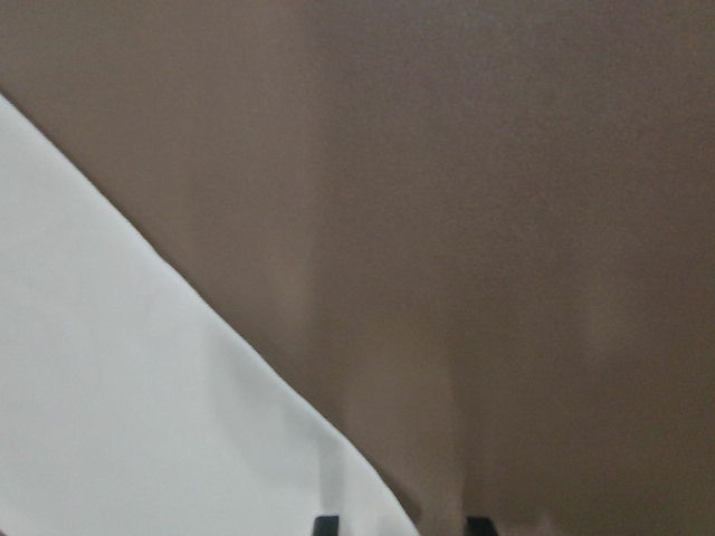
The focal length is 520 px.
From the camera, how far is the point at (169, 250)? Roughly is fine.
Approximately 0.18 metres.
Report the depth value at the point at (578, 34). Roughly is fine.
Approximately 0.14 metres.
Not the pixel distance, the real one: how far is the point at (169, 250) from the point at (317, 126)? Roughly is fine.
Approximately 0.07 metres.
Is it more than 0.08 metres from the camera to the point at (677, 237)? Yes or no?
Yes.
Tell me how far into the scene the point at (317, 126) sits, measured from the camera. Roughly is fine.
Approximately 0.16 metres.
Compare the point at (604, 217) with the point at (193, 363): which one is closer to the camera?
The point at (604, 217).
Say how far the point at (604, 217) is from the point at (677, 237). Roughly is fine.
Approximately 0.02 metres.
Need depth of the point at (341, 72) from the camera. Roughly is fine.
Approximately 0.16 metres.
